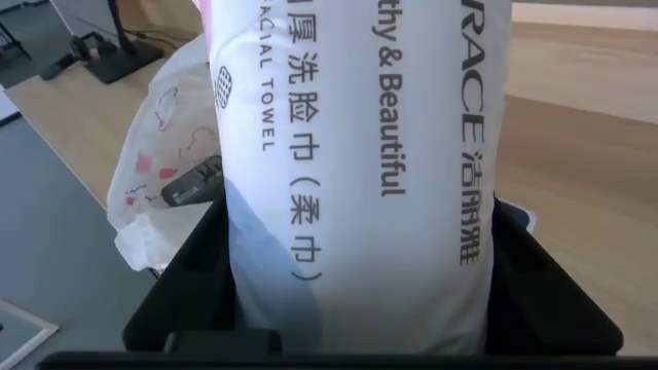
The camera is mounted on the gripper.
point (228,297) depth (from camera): 8.2cm.
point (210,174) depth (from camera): 46.5cm.
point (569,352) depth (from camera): 6.5cm.
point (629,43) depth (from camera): 36.8cm.
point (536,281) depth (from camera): 7.9cm.
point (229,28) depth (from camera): 7.5cm.
